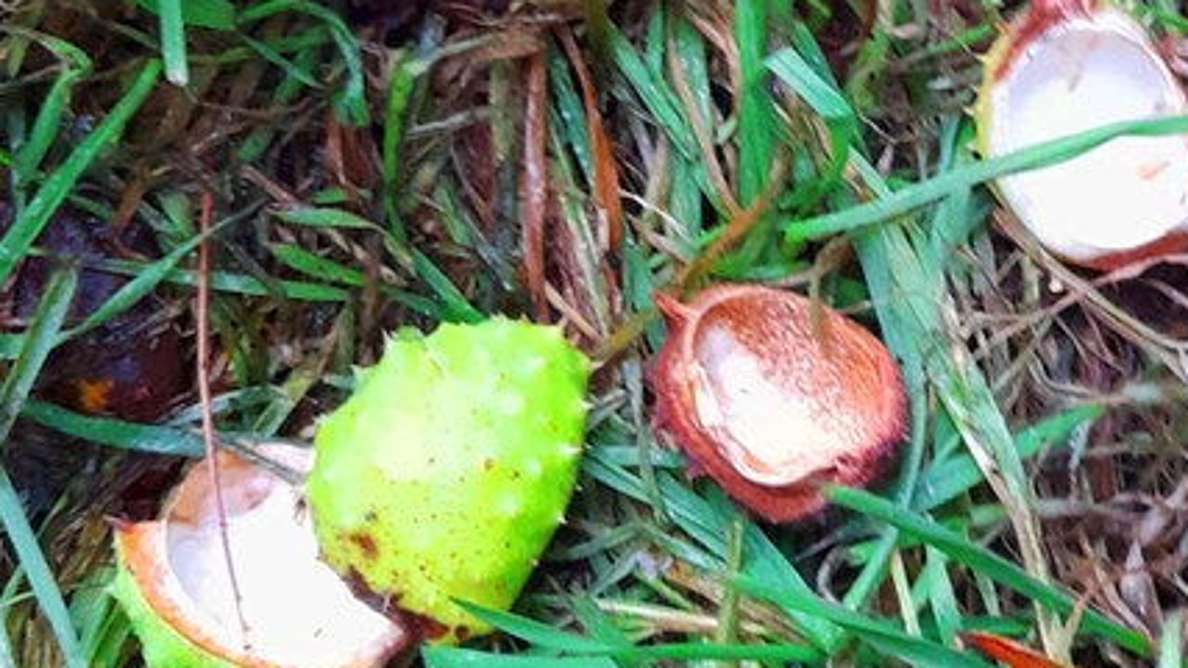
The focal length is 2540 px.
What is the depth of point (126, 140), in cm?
43.4
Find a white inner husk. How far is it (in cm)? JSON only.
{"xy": [1094, 176], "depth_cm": 43.3}
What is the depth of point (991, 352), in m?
0.43
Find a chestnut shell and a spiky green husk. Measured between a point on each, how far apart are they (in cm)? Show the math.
Chestnut shell: pixel (774, 399), depth ≈ 42.3 cm
Spiky green husk: pixel (449, 468), depth ≈ 41.0 cm
Gap across the image ≈ 5.4 cm
Depth gap = 42.3 − 41.0 = 1.3 cm
Distance = √(gap across the image² + depth gap²) = √(5.4² + 1.3²) = 5.6 cm
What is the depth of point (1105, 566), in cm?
42.7
